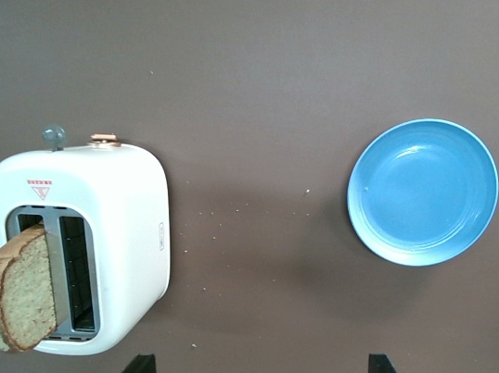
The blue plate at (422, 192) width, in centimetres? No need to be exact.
20 cm
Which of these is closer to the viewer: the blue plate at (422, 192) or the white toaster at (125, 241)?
the white toaster
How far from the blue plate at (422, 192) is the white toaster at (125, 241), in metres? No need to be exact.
0.38 m
